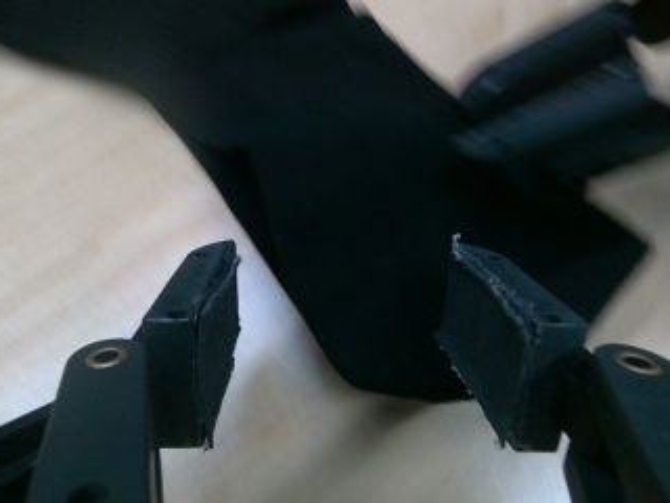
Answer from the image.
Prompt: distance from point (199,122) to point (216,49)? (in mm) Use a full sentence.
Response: The actual distance between point (199,122) and point (216,49) is close to 38mm.

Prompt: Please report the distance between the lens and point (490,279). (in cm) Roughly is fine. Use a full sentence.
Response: Point (490,279) is at a depth of 8cm.

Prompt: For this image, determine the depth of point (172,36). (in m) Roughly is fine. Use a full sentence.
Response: Point (172,36) sits 0.17m from the camera.

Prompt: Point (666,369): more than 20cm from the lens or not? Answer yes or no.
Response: no

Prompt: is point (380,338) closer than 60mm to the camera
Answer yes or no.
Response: no

